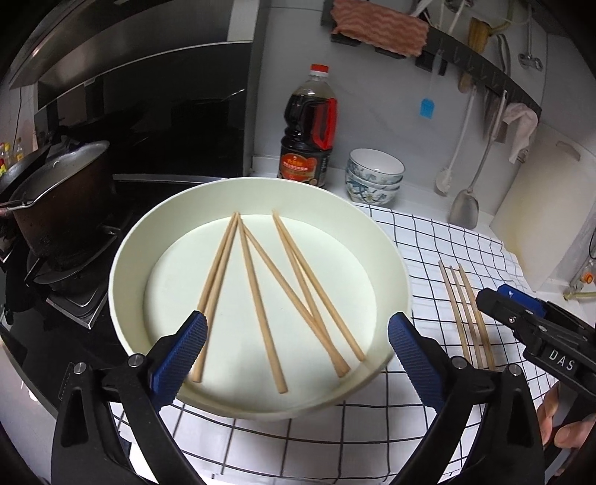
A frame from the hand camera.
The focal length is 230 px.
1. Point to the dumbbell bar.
I don't see any dumbbell bar in this image.
2. How far does the camera sit from pixel (213, 363)?
170 millimeters.
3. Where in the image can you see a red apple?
This image doesn't seem to have a red apple in it.
4. distance the round white basin seen at (123, 261) and pixel (425, 127)
roughly 590 millimeters
